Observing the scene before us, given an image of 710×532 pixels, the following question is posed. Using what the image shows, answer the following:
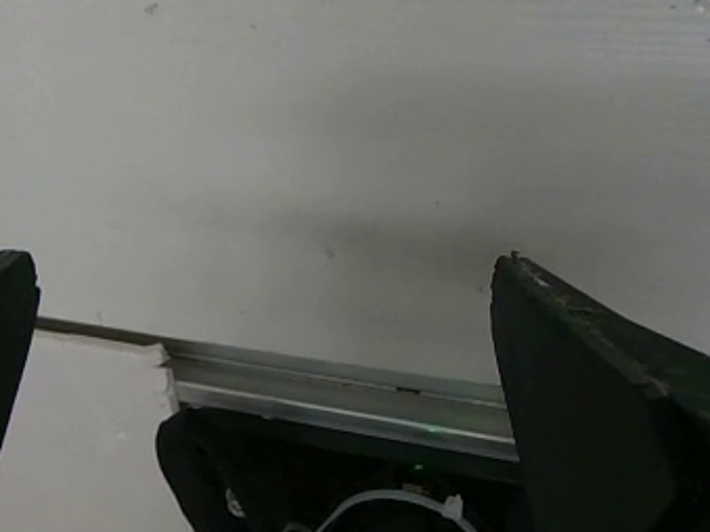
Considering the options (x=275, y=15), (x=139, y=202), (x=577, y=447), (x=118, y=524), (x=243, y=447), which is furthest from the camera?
(x=118, y=524)

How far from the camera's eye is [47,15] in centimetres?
28.6

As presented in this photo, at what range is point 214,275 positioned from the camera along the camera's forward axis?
1.038 ft

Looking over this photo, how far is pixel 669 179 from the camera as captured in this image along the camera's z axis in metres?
0.247

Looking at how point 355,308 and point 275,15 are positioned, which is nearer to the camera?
point 275,15

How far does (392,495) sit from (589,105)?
0.155 m

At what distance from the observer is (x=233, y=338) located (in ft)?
1.076

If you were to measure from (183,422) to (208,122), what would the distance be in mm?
132

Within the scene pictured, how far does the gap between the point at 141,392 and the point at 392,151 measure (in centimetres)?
16.2

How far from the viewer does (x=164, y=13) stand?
271 millimetres

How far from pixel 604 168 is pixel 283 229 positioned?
0.365 feet

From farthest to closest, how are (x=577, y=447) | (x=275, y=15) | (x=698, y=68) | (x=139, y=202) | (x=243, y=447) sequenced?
(x=243, y=447) → (x=139, y=202) → (x=275, y=15) → (x=698, y=68) → (x=577, y=447)

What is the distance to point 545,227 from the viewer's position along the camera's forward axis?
0.873 feet

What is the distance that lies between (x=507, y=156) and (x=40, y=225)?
194 millimetres

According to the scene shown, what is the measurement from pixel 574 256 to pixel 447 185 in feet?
0.150

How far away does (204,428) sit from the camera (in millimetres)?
346

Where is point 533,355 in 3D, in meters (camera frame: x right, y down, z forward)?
(0.026, 0.013, 0.127)

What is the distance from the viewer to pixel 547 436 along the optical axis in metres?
0.121

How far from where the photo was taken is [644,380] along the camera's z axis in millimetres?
91

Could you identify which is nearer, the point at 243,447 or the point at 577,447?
the point at 577,447

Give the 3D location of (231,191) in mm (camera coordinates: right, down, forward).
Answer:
(-45, -27, 296)

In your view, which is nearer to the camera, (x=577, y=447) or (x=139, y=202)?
(x=577, y=447)

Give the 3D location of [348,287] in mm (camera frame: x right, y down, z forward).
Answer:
(-3, 7, 300)
